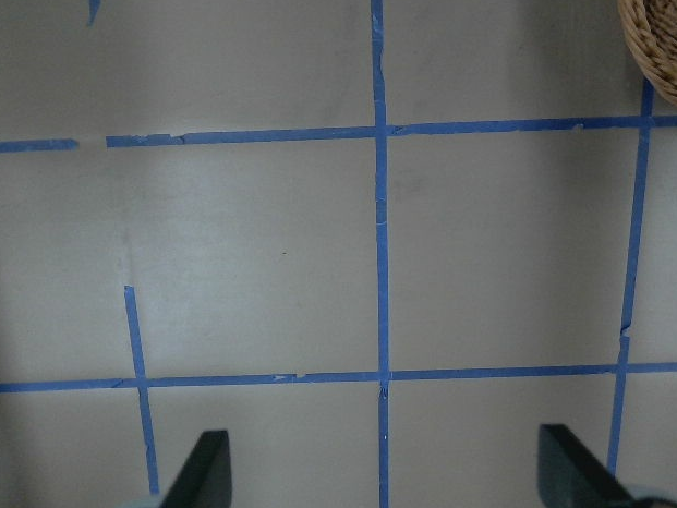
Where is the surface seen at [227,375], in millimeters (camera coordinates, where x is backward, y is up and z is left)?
(-511, -122, 112)

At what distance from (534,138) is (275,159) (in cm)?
23.4

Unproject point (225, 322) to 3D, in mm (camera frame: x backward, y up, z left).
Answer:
(-499, -67, 111)

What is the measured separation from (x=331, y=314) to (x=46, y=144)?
0.306 m

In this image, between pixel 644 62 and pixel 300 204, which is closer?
pixel 644 62

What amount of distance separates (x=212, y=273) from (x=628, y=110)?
407 mm

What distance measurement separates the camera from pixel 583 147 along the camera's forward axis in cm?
45.4

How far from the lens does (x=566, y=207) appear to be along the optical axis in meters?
0.467

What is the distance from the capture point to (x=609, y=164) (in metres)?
0.457

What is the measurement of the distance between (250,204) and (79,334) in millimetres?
218

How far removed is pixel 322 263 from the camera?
483 millimetres

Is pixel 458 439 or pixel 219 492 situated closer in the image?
pixel 219 492

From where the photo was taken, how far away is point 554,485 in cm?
13.4

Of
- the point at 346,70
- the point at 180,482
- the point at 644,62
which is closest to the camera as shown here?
the point at 180,482

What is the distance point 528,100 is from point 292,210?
0.761 feet

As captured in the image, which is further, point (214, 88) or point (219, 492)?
point (214, 88)

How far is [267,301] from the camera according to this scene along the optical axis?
0.493 metres

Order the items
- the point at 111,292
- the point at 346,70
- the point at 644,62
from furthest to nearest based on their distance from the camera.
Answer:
the point at 111,292
the point at 346,70
the point at 644,62

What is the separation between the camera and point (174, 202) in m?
0.473

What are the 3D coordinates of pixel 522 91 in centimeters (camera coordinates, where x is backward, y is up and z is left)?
(-44.4, 14.3, -16.2)

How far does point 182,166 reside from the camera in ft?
1.527

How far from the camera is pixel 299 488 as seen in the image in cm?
54.0

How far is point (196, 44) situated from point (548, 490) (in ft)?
1.416
